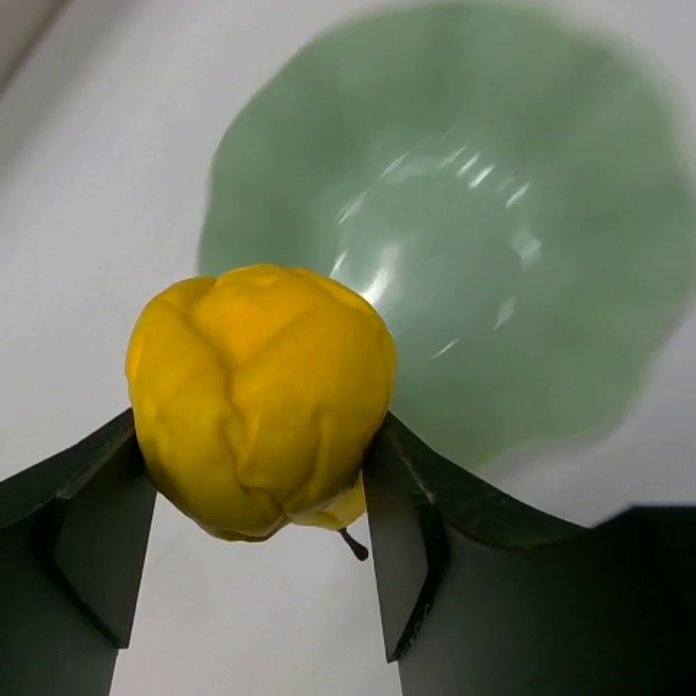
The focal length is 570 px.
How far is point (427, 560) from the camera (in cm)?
7.8
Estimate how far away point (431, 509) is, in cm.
8.0
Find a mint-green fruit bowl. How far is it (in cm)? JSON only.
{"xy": [469, 160], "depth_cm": 31.7}
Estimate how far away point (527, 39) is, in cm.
26.6
